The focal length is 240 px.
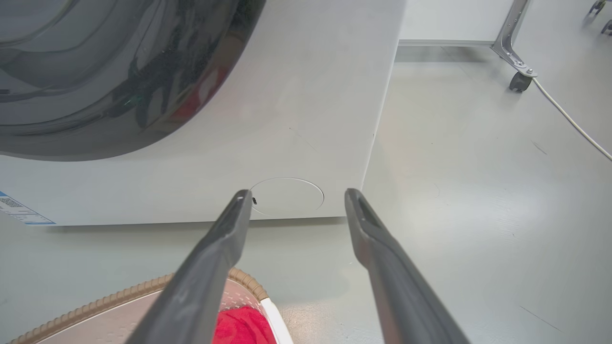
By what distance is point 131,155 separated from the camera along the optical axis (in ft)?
0.94

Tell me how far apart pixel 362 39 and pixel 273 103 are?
10.1cm

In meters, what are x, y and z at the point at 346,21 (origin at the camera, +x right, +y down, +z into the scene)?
(0.033, -0.139, 0.188)

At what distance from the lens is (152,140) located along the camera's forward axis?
22.0 cm

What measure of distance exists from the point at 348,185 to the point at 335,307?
187 mm

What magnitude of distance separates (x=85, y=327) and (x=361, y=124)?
36.1cm

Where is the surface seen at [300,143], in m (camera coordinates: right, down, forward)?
(-0.007, -0.059, 0.287)

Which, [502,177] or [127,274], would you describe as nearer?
[127,274]

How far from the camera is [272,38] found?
0.19 metres

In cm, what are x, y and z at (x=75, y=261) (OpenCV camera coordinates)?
(-41.6, 12.7, 40.7)

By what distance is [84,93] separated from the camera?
0.19 meters

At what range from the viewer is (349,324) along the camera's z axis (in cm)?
33.9

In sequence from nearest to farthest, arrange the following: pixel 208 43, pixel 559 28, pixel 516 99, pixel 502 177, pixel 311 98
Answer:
pixel 208 43 → pixel 311 98 → pixel 502 177 → pixel 516 99 → pixel 559 28

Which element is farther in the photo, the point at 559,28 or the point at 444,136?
the point at 559,28

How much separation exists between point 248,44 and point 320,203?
25.5cm

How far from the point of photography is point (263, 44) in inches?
7.74

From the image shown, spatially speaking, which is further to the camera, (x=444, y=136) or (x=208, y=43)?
(x=444, y=136)

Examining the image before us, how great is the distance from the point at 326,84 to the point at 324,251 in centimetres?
27.9

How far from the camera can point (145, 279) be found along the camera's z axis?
15.02 inches

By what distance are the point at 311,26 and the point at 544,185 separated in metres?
0.59

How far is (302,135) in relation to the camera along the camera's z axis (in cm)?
27.9

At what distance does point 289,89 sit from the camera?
0.23 meters

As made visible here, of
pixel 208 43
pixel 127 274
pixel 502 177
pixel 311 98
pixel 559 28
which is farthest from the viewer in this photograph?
pixel 559 28
